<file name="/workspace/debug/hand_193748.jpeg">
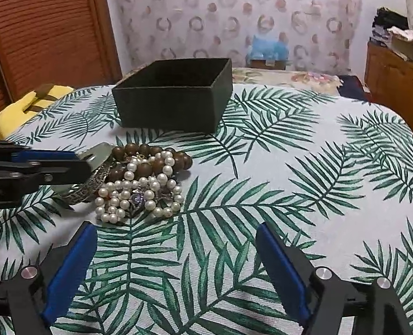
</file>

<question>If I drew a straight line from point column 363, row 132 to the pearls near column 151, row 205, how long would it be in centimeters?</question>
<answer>26.7 cm</answer>
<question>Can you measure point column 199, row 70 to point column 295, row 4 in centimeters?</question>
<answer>191.1 cm</answer>
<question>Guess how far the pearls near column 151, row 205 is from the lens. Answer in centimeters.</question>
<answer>16.9 cm</answer>
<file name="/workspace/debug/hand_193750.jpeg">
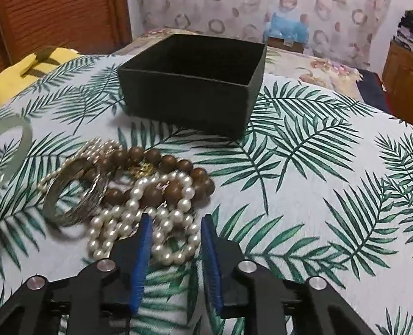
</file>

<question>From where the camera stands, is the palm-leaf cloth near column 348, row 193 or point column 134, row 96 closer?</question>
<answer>the palm-leaf cloth near column 348, row 193</answer>
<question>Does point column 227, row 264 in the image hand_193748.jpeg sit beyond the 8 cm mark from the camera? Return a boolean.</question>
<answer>true</answer>
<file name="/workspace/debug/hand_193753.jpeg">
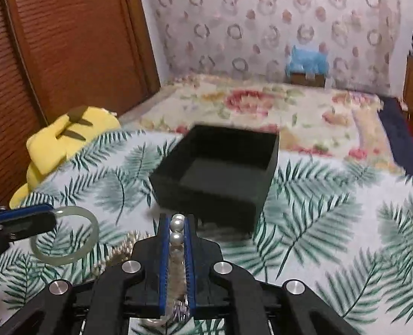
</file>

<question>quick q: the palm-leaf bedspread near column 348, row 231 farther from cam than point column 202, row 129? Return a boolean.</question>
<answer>false</answer>
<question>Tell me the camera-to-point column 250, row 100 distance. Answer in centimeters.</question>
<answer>119.2 cm</answer>
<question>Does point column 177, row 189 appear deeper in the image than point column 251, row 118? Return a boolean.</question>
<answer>false</answer>
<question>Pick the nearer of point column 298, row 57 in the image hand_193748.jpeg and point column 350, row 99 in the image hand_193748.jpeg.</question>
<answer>point column 350, row 99 in the image hand_193748.jpeg</answer>
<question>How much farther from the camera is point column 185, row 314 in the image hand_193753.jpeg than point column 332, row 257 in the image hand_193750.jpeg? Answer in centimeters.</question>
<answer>5.0 cm</answer>
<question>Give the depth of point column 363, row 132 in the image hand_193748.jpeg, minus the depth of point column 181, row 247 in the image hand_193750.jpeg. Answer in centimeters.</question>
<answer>10.6 cm</answer>
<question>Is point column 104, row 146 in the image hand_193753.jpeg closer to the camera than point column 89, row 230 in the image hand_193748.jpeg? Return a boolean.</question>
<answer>false</answer>
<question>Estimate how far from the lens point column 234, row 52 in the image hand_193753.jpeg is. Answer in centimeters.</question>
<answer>194.5 cm</answer>
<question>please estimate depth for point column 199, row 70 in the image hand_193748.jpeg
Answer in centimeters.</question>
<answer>33.7 cm</answer>
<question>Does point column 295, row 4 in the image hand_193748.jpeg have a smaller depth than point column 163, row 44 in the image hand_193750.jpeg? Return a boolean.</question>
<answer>false</answer>
